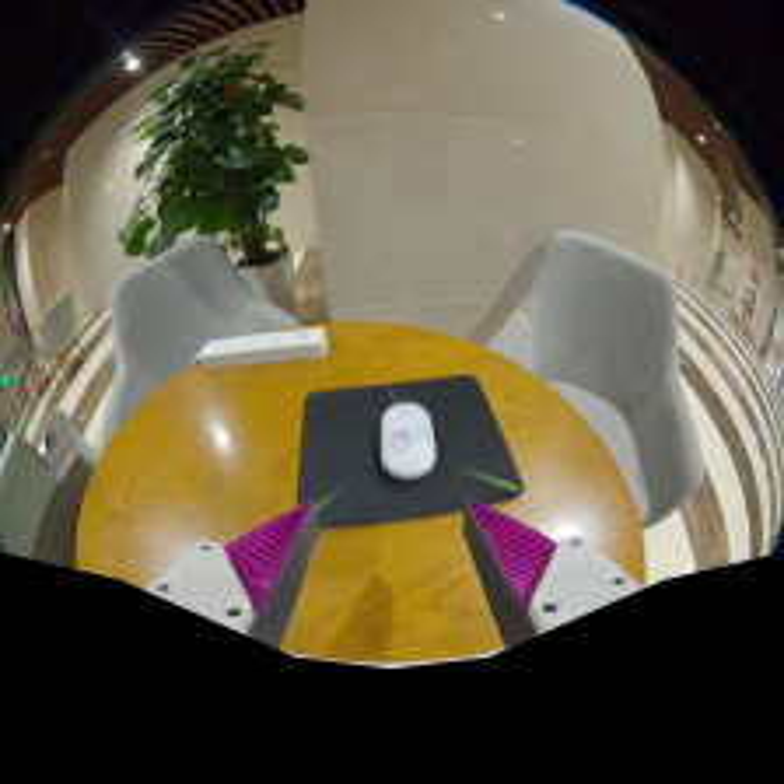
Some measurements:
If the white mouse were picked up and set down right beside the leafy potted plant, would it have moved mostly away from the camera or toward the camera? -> away from the camera
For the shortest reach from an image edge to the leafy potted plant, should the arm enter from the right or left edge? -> left
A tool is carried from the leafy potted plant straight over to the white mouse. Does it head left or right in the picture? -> right
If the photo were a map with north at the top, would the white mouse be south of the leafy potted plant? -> yes
